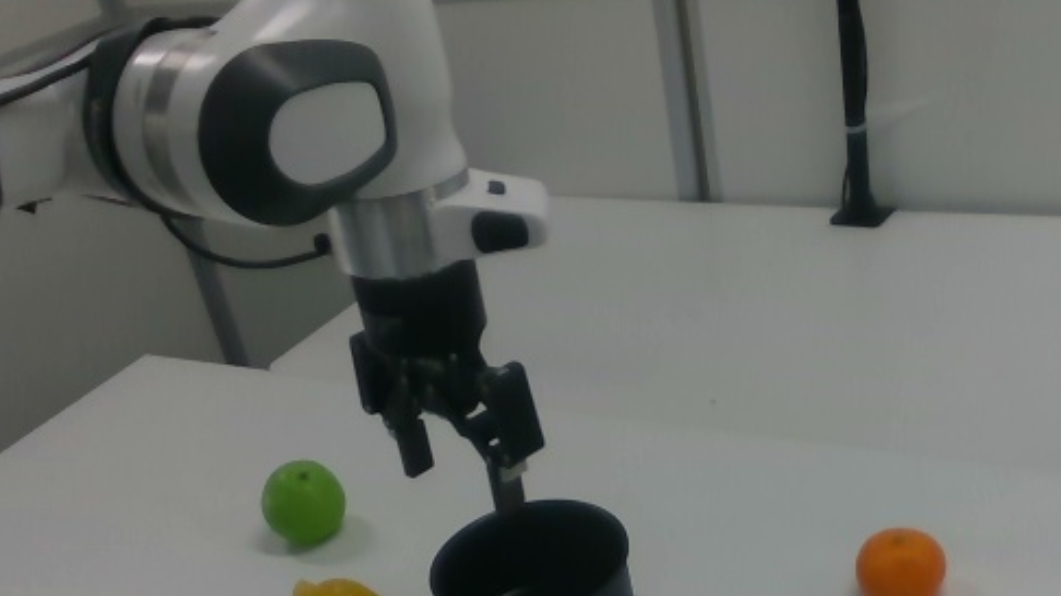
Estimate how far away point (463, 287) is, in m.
0.794
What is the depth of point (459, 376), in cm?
80.9
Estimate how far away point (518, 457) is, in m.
0.812
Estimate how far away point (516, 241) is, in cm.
77.0
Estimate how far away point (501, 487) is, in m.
0.843
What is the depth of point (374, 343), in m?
0.806
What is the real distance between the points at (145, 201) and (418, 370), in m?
0.191
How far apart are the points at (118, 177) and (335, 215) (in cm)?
11.5
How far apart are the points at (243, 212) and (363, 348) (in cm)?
20.5
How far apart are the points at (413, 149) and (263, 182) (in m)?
0.107
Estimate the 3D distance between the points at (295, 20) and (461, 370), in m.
0.224
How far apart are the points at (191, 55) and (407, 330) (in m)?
0.196
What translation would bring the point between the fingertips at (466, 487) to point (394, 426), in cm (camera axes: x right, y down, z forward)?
-4.8, -4.1, -0.1
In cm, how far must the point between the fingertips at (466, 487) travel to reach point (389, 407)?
7.3
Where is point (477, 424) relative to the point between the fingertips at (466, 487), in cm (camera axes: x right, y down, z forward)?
1.6, -3.9, -6.3
